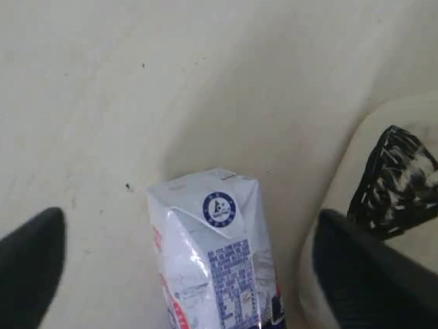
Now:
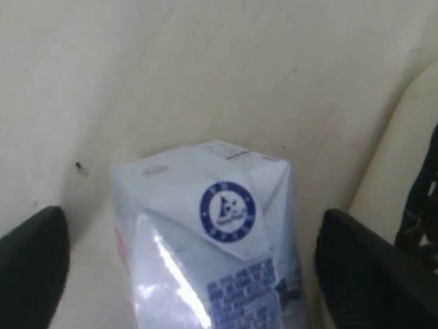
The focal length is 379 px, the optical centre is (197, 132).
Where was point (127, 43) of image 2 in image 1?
[157, 106]
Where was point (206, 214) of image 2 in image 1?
[206, 211]
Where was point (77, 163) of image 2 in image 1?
[126, 184]
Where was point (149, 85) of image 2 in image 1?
[172, 132]
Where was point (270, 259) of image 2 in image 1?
[246, 239]
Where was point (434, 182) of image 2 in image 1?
[365, 193]
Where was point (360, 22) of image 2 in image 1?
[318, 82]
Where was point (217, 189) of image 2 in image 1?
[213, 196]
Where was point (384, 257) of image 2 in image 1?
on the gripper
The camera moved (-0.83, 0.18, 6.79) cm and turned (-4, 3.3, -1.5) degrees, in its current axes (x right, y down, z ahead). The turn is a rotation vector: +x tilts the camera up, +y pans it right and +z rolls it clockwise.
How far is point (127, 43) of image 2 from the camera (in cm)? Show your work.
Match in image 1: (157, 106)
Lens distortion: small
With the camera's turn undone = (157, 106) rotated by (4, -3.3, 1.5) degrees = (135, 78)
Parallax in y = 78 - 43 = 35 px
Pixels from centre = 78 - 132 = -54 px
Depth = (focal length · move down - pixels from centre · move ahead) / parallax = (379 · 0.18 - (-54) · 6.79) / 35 = (68.22 - (-366.66)) / 35 = 434.88 / 35 = 12.4 cm
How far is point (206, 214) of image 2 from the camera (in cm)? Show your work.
Match in image 1: (206, 211)
Lens distortion: small
With the camera's turn undone = (206, 211) rotated by (4, -3.3, 1.5) degrees = (182, 184)
Parallax in y = 184 - 214 = -30 px
Pixels from centre = 184 - 132 = 52 px
Depth = (focal length · move down - pixels from centre · move ahead) / parallax = (379 · 0.18 - 52 · 6.79) / (-30) = (68.22 - 353.08) / (-30) = -284.86 / (-30) = 9.5 cm
